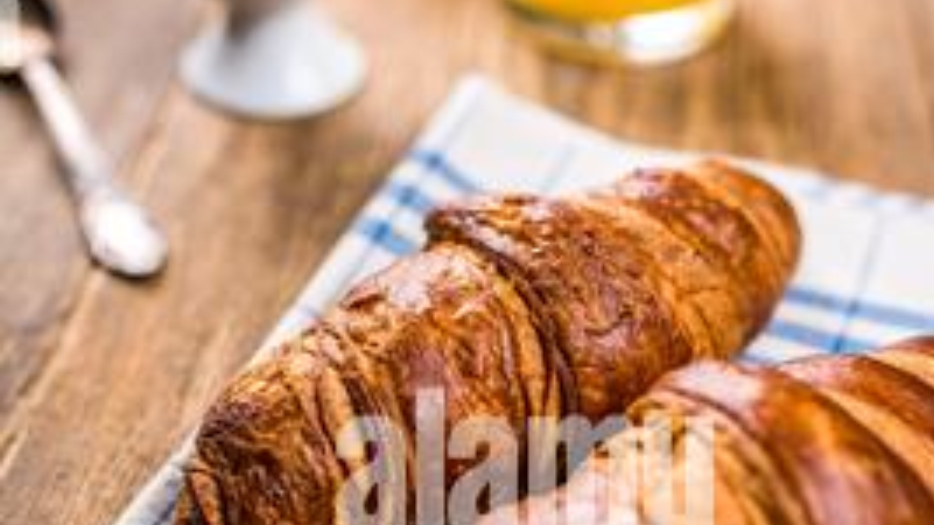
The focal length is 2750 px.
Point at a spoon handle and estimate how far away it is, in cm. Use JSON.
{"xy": [96, 183], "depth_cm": 65.8}
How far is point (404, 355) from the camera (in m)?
0.543
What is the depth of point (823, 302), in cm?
61.5
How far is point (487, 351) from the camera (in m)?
0.546
